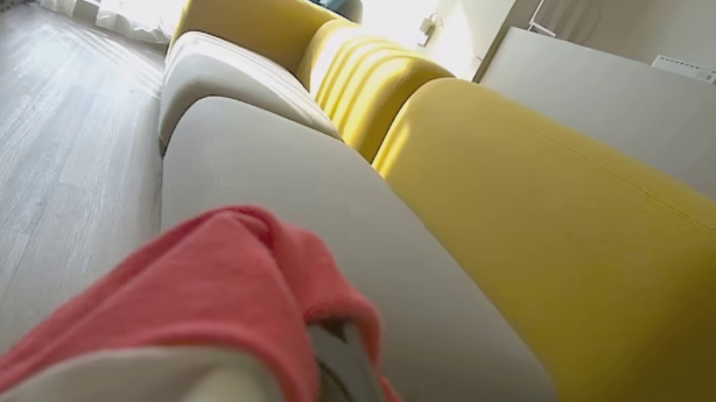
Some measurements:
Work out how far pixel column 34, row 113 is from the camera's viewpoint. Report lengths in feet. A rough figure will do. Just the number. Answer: 6
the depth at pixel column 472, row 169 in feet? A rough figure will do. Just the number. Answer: 4
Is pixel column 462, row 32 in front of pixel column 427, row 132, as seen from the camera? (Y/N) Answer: N
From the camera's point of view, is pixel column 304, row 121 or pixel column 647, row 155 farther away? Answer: pixel column 304, row 121
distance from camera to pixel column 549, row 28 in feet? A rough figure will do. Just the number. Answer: 7
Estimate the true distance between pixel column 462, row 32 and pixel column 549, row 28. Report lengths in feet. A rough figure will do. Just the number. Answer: 1
